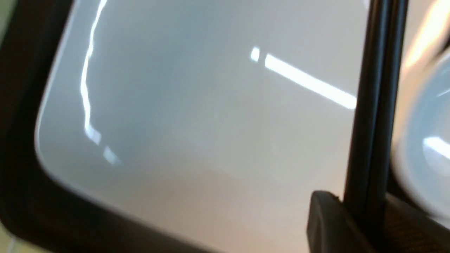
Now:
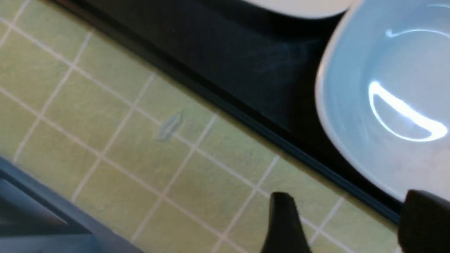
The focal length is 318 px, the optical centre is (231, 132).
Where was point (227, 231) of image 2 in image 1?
out of view
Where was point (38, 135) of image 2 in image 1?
out of view
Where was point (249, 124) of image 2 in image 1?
out of view
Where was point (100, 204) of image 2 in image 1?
out of view
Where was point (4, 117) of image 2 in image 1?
out of view
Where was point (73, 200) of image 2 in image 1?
out of view
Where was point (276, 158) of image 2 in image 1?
out of view
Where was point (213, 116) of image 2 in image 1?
out of view
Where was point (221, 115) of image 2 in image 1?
out of view
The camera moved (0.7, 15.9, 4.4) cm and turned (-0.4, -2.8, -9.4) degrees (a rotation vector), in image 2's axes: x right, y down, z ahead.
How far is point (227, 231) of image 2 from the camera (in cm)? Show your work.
In image 1: out of view, so can't triangulate
Depth ≈ 21.3 cm
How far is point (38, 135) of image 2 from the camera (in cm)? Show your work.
In image 1: out of view, so can't triangulate
Depth ≈ 21.9 cm
